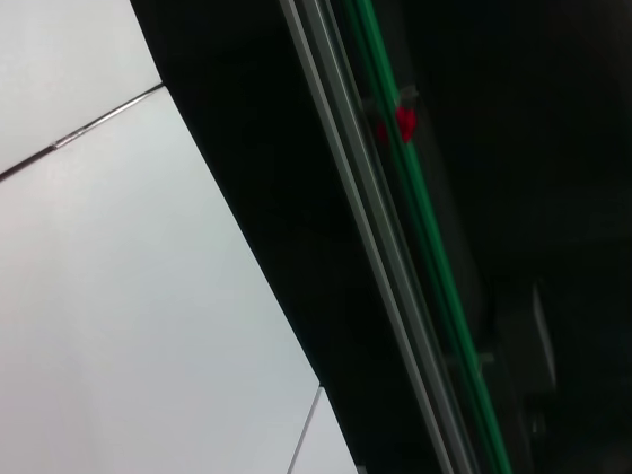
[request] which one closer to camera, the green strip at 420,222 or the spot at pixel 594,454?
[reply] The green strip at 420,222.
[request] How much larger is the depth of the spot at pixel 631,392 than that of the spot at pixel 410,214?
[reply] ~0.44 m.
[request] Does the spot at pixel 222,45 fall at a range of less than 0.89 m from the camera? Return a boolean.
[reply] False
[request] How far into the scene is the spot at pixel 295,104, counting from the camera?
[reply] ~2.13 m.
